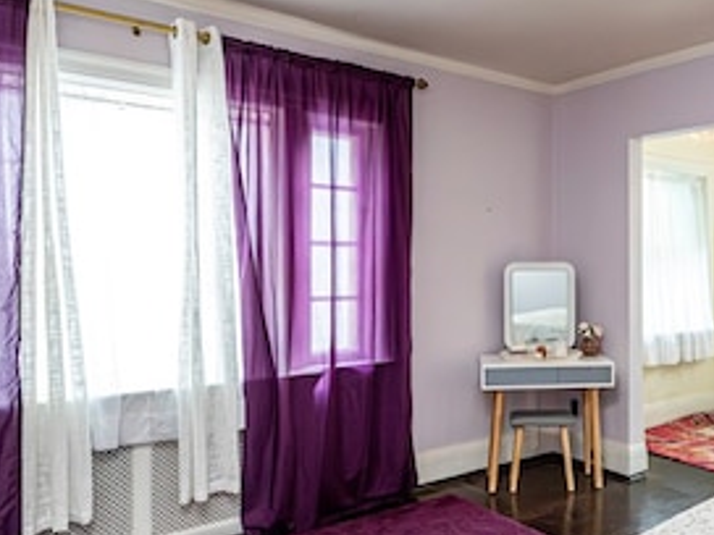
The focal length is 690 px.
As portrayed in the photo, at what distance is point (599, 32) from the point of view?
3.46 m

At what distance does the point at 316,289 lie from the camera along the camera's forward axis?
12.1 ft

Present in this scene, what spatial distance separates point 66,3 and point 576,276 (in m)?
3.10

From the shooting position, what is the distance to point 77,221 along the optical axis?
3.23 metres

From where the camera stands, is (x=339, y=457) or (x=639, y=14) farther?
(x=339, y=457)

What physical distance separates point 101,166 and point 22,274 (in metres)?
0.55

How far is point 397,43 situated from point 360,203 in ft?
3.10

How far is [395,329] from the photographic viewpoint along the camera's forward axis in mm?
3851

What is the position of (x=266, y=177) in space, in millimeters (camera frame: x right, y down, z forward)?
(-386, -439, 3523)

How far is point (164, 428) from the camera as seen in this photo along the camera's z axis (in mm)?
3378

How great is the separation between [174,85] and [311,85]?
63 cm

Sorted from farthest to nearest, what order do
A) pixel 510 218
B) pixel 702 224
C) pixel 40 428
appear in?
pixel 702 224 → pixel 510 218 → pixel 40 428

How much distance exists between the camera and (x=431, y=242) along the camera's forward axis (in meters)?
4.14

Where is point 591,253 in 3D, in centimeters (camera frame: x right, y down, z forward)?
(157, -10, 432)

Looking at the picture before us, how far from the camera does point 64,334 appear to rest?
3.14 meters

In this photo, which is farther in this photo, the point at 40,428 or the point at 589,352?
the point at 589,352

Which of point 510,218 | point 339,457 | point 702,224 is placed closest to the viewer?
point 339,457

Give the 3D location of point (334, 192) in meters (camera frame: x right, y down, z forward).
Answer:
(-0.07, -0.39, 3.71)

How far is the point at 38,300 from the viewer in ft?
10.1

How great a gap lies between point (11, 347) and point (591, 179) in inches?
127

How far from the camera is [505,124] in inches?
174

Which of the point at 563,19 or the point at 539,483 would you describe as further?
the point at 539,483

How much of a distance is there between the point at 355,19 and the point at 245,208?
3.63 ft
